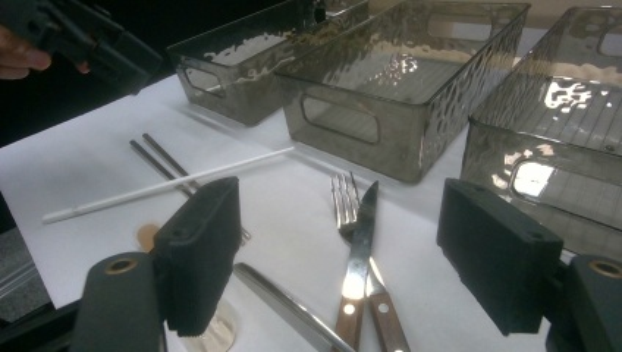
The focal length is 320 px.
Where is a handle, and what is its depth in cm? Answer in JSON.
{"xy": [388, 327], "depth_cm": 17.4}
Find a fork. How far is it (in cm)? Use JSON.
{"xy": [344, 191], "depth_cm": 27.7}
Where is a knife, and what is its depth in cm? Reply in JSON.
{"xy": [352, 289], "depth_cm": 19.6}
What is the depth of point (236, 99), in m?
0.361
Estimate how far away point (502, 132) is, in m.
0.186
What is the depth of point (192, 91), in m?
0.431
